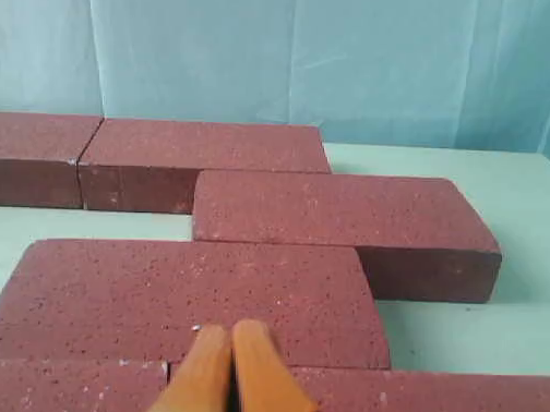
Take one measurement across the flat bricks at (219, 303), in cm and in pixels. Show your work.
True size ≈ 23.7 cm
Edge pixels: (0, 297), (376, 308)
Apparent size = sqrt((376 - 0)^2 + (308 - 297)^2) = 376 px
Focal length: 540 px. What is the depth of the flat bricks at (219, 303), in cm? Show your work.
Depth = focal length * true size / apparent size = 540 * 23.7 / 376 = 34.0 cm
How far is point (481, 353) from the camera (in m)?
0.383
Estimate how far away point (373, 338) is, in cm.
32.0
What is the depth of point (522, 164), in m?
0.648
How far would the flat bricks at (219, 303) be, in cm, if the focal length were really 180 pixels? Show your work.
Depth = focal length * true size / apparent size = 180 * 23.7 / 376 = 11.3 cm
